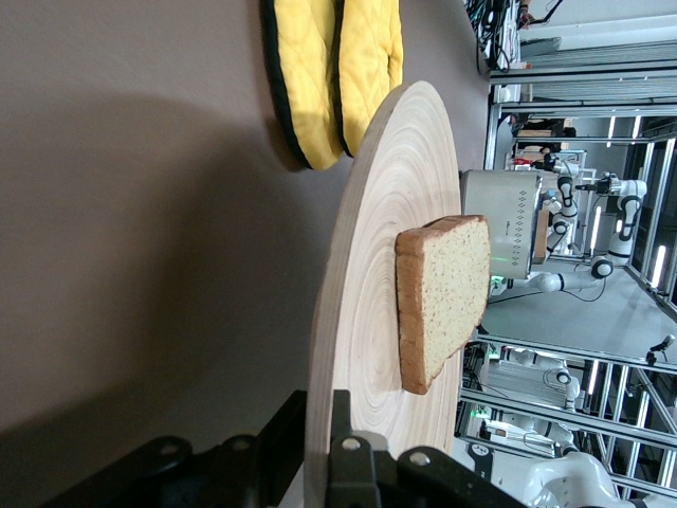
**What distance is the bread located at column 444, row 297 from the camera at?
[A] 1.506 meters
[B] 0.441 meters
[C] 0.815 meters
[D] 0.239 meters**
[D] 0.239 meters

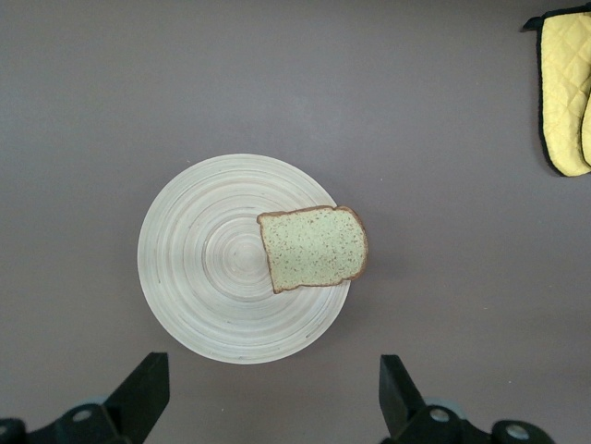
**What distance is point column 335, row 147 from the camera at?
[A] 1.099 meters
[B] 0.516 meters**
[B] 0.516 meters

